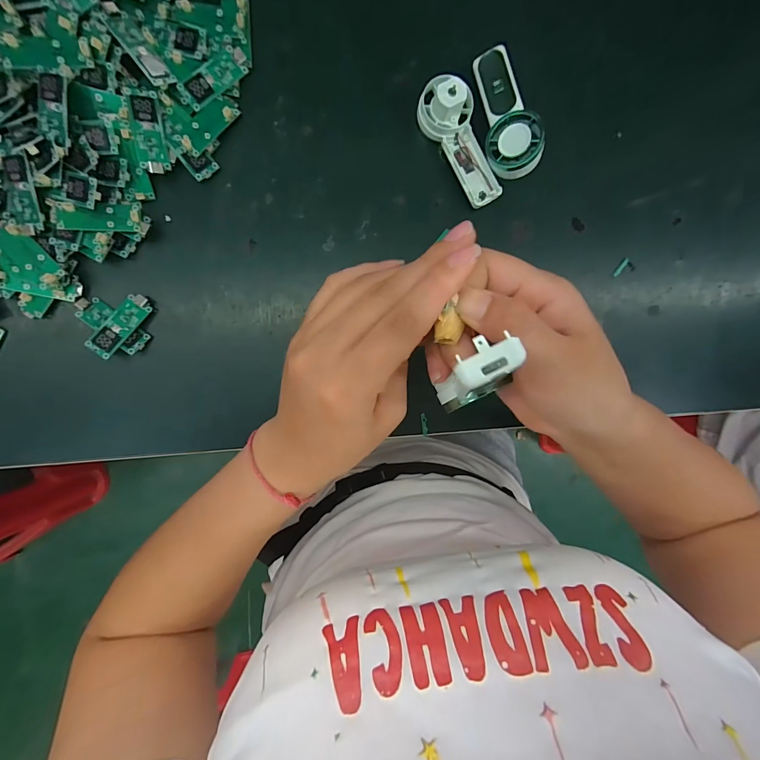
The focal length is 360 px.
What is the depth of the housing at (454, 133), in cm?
27.0
